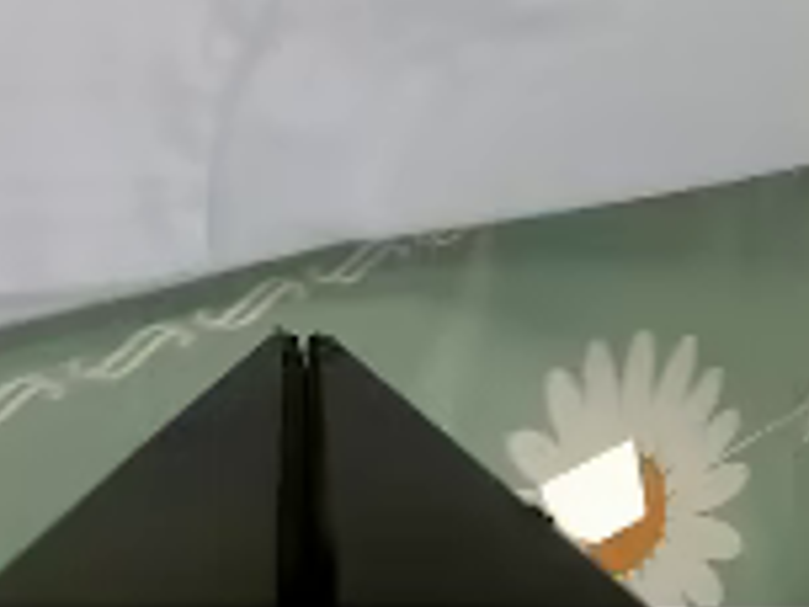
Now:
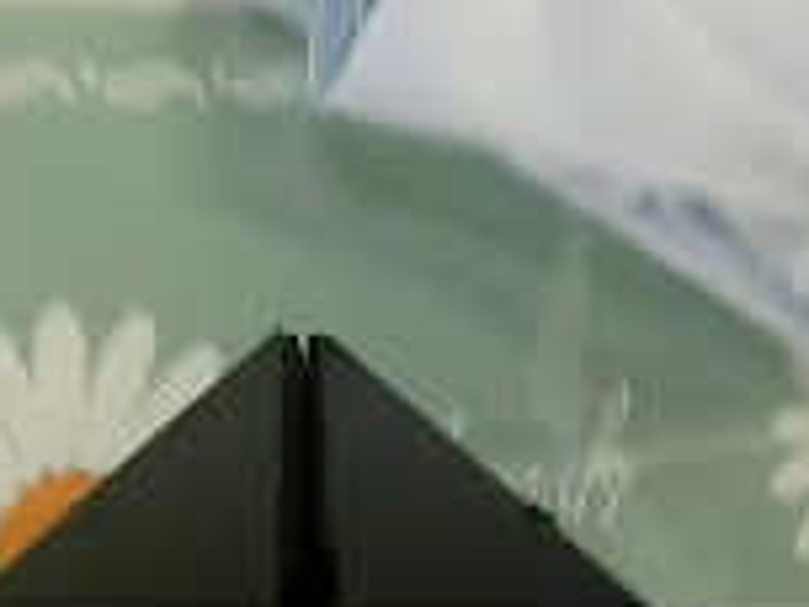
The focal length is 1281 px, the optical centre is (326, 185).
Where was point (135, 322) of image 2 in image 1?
out of view
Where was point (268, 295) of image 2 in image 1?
out of view
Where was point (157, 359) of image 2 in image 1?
out of view
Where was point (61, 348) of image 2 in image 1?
out of view
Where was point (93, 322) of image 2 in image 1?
out of view
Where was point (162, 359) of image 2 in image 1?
out of view
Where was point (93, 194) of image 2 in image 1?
out of view
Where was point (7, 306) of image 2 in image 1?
out of view
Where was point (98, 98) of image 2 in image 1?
out of view
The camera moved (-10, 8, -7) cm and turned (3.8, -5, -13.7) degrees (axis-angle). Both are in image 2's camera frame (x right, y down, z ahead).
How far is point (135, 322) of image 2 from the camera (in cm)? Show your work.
Same point in image 1: out of view, so can't triangulate
Depth by eye ≈ 32.8 cm
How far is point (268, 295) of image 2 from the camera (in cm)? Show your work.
Same point in image 1: out of view, so can't triangulate
Depth by eye ≈ 34.5 cm
